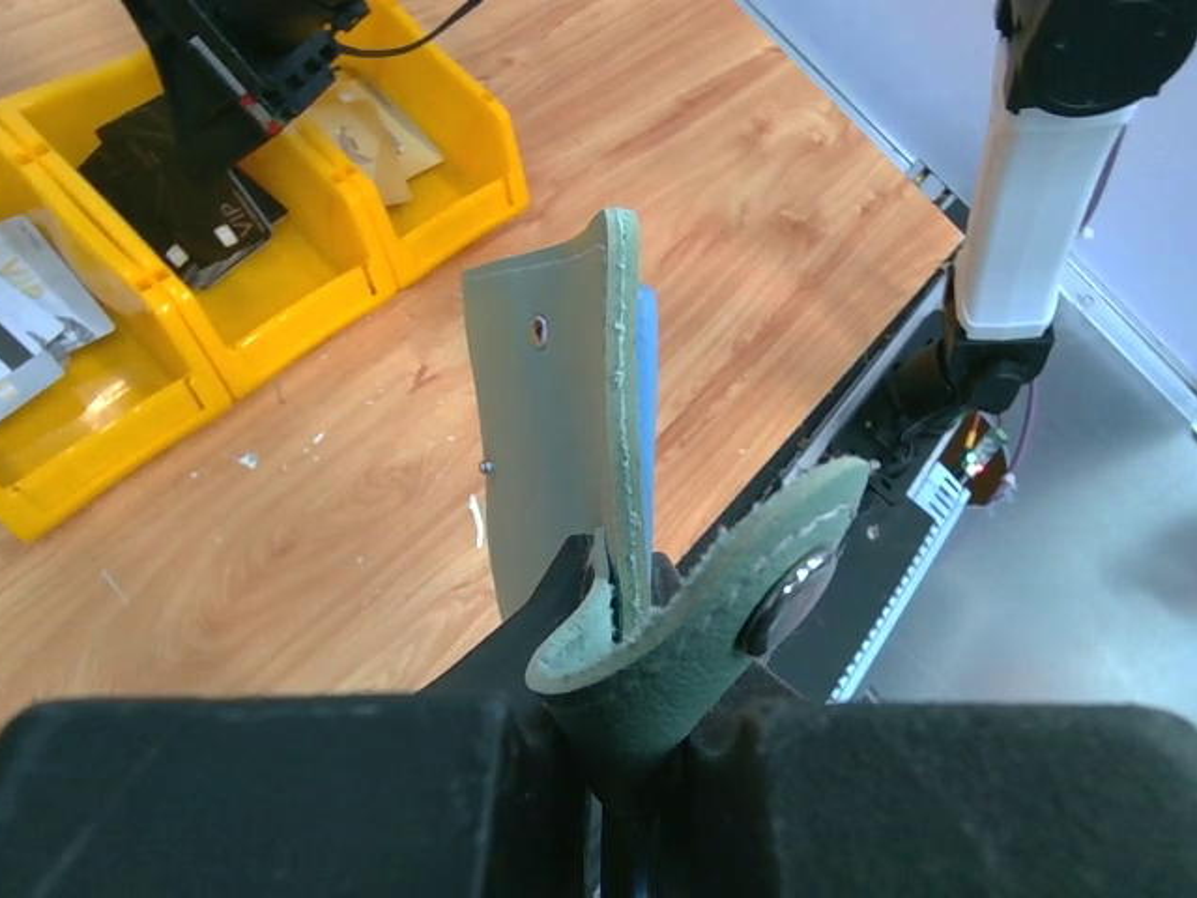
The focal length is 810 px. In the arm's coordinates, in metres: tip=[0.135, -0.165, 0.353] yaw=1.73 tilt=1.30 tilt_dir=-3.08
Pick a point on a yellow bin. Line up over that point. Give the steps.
Yellow bin: at (139, 393)
Where the gripper would land: (416, 721)
Offset right in the image ≈ -0.174 m
Offset up in the image ≈ 0.163 m
Image right, in the arm's axes = (cos(yaw), sin(yaw)) = (cos(1.73), sin(1.73)) = (-0.159, 0.987)
Image up, in the arm's axes = (-sin(yaw), cos(yaw)) = (-0.987, -0.159)
Move = offset right × image right + offset up × image up = -0.174 × (-0.159, 0.987) + 0.163 × (-0.987, -0.159) = (-0.133, -0.198) m
Goal = tip + move = (0.135, -0.165) + (-0.133, -0.198) = (0.002, -0.363) m
Distance to move = √((-0.133)² + (-0.198)²) = 0.239 m
Lined up to begin with (within 0.02 m)? 0.239 ≥ 0.02, so no
